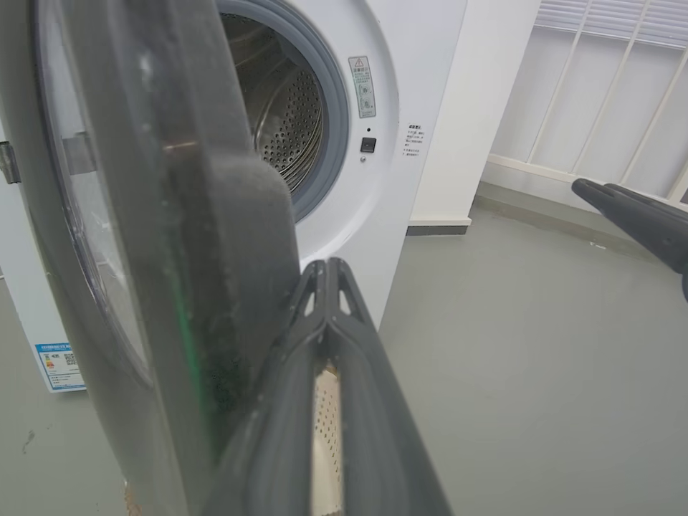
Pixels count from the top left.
> How far away does pixel [463, 175] sit from the point where this was shot?
131.7 centimeters
> In this image, is pixel [1, 286] over 200 centimeters away from the camera? (Y/N)
N
> Pixel [663, 284] vs pixel [55, 485]: is the first one nearer the camera? (Y/N)
N
> At what distance from the camera does pixel [499, 184] appear?
188.0 centimeters
> Does pixel [21, 446] lie farther from the camera than pixel [486, 312]? (Y/N)
N
> Measure pixel [499, 184] to pixel [663, 284], straight line.
83.9 centimeters
> how far pixel [1, 286] from pixel [463, 175]
144.1 centimeters
